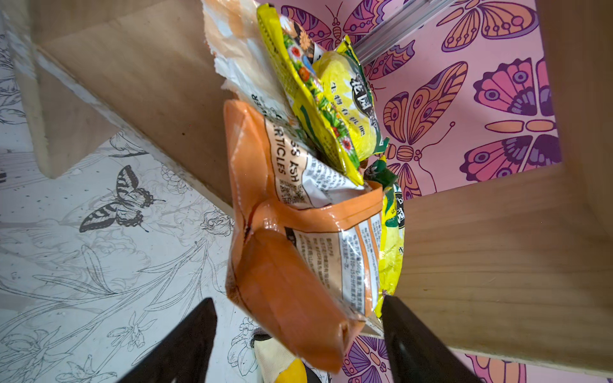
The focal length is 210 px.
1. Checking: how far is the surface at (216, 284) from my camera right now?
Approximately 341 millimetres.
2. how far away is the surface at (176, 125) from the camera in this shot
Approximately 144 millimetres.
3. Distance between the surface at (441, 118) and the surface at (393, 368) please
Approximately 433 millimetres.
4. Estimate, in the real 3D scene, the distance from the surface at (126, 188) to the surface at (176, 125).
Approximately 215 millimetres.
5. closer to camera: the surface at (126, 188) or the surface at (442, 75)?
The surface at (126, 188).
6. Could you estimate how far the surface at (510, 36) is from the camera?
Approximately 347 millimetres.
